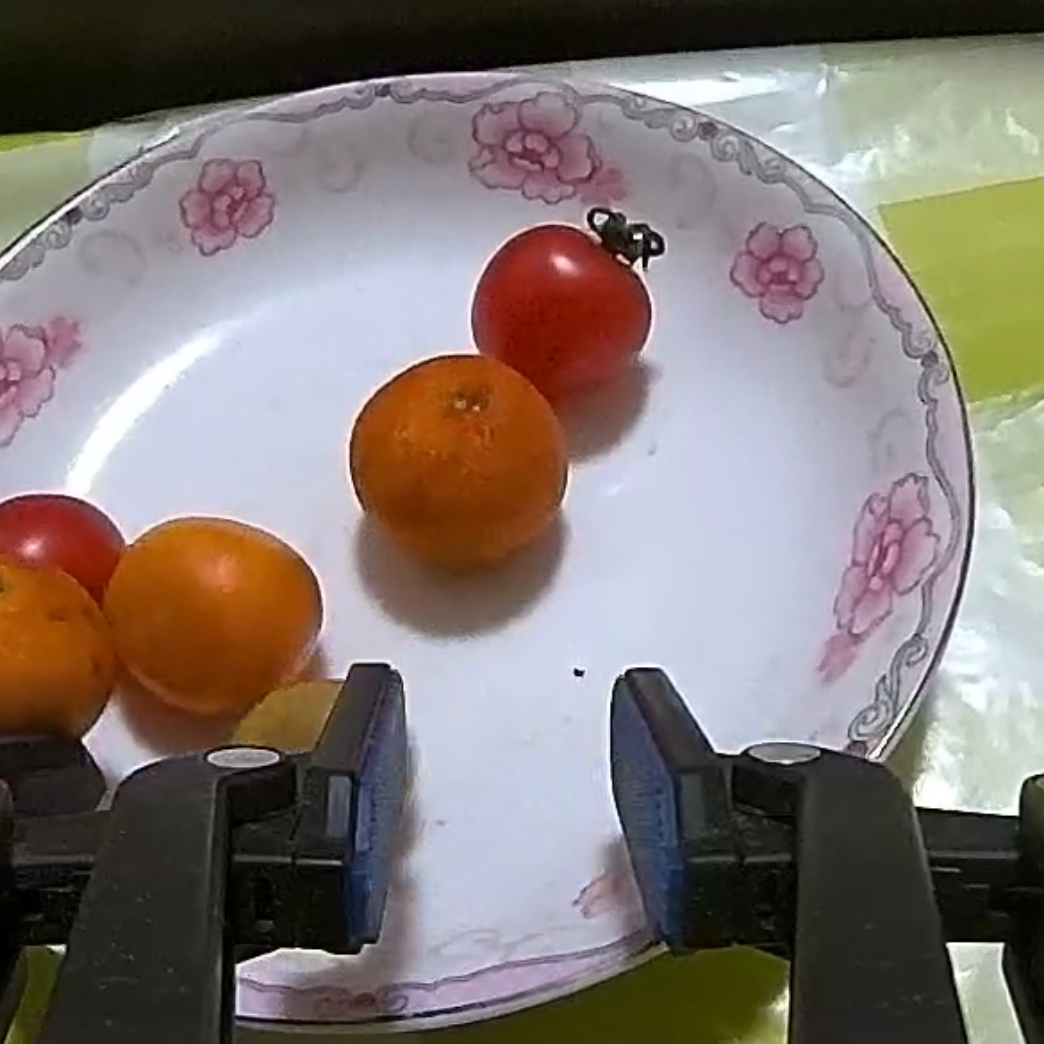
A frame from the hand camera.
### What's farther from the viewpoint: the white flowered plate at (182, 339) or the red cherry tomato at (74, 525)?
The white flowered plate sits farther back.

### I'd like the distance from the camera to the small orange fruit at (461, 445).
Roughly 20 centimeters from the viewpoint.

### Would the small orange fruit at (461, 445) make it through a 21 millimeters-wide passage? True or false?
false

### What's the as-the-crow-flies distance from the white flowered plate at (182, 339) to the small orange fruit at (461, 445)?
That's roughly 8 centimeters.

